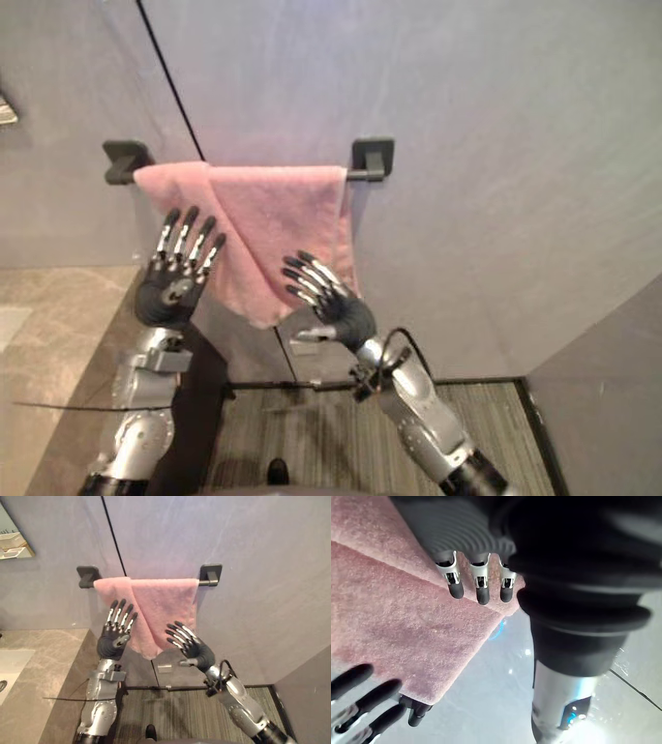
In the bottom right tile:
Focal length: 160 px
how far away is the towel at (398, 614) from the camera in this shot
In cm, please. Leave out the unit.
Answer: 18.0
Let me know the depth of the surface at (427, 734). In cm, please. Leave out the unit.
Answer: 34.3
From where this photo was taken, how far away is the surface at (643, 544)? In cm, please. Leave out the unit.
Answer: 4.3
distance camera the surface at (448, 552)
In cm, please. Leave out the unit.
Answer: 10.9
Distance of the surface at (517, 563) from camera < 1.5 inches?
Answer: No
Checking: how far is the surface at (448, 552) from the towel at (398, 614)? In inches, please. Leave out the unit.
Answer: 4.5
